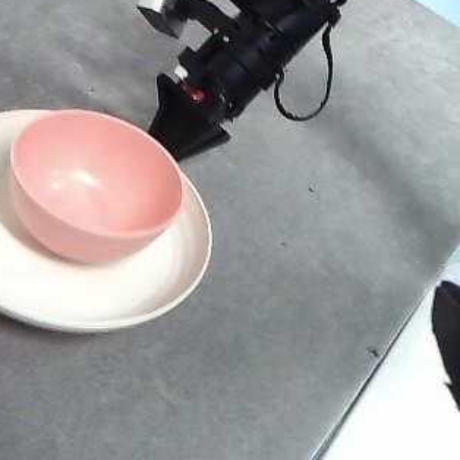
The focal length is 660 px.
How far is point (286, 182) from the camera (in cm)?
60.0
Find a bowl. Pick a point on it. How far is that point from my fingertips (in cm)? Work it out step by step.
Where the fingertips would meet: pixel (195, 304), depth ≈ 12.3 cm
Bowl: pixel (98, 188), depth ≈ 50.3 cm
Ahead = object depth − fingertip depth = 50.3 − 12.3 = 38.0 cm
Right of the fingertips ≈ -7.0 cm
Down from the fingertips ≈ 0.3 cm
Distance = √(ahead² + right² + down²) = √(38.0² + (-7.0)² + 0.3²) = 38.6 cm
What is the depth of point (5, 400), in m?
0.38
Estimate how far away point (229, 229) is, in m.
0.54
